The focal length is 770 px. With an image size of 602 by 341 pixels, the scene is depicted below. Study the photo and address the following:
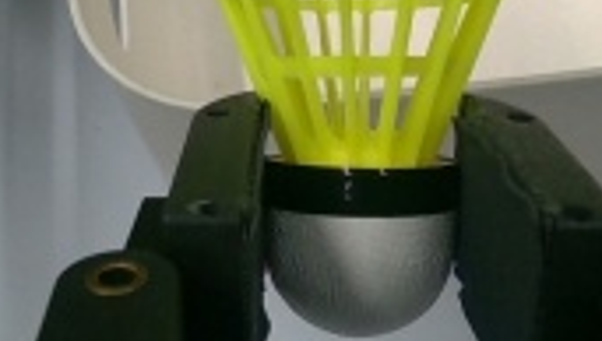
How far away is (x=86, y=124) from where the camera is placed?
32.2cm

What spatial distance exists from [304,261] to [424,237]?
14 millimetres

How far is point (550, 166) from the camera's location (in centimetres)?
8.3

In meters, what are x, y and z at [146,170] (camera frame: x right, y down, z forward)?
(-0.064, 0.000, 0.315)

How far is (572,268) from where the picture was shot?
73 mm

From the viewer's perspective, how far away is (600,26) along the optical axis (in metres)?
0.337

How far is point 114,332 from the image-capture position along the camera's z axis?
2.48 inches

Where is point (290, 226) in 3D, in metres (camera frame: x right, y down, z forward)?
(-0.001, 0.006, 0.091)

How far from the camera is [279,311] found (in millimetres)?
297

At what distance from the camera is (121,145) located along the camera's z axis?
0.319 metres

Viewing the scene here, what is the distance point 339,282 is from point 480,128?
2.5 centimetres

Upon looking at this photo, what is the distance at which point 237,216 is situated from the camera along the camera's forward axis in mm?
73

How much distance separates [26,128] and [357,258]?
0.862 feet

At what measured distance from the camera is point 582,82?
17.0 centimetres

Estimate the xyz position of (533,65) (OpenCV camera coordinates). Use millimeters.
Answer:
(100, -46, 330)

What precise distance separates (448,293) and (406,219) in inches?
8.53
